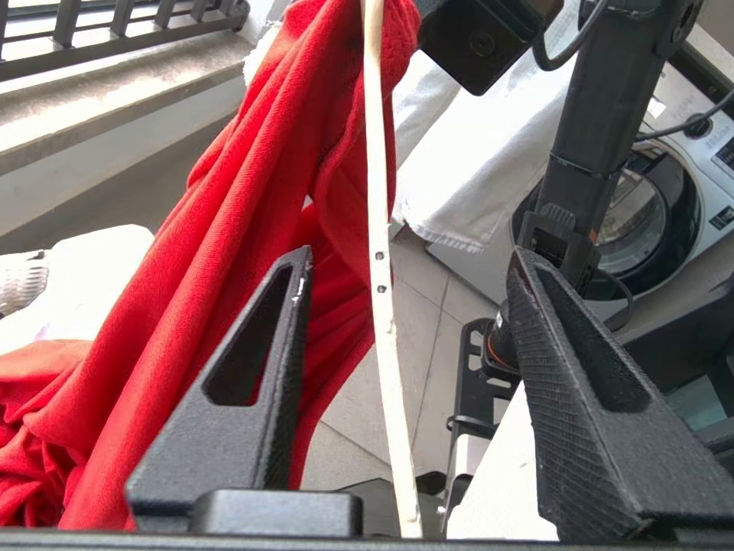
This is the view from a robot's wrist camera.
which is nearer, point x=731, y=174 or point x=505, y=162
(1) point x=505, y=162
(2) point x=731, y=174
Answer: (1)
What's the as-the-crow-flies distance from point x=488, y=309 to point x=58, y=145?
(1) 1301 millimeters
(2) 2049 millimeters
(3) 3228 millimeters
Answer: (1)
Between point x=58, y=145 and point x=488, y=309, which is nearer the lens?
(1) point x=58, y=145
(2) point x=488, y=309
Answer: (1)
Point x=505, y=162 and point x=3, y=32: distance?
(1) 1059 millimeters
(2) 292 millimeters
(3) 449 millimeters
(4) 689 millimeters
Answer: (4)
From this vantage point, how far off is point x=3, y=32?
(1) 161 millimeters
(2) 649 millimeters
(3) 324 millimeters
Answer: (2)
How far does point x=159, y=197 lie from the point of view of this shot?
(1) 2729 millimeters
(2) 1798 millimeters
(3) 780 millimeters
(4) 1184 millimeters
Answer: (4)
